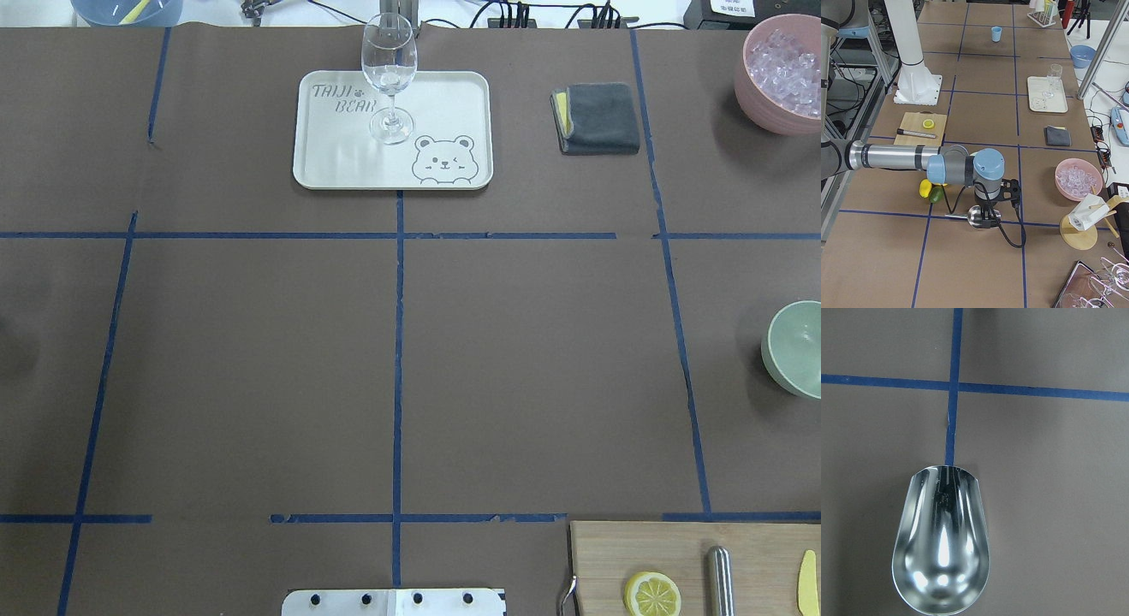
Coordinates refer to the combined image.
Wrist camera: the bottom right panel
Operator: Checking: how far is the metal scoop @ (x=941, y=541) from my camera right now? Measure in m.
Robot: ~0.311 metres
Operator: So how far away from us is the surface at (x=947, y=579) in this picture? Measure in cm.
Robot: ~30.7 centimetres
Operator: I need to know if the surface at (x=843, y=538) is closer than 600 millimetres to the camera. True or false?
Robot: true
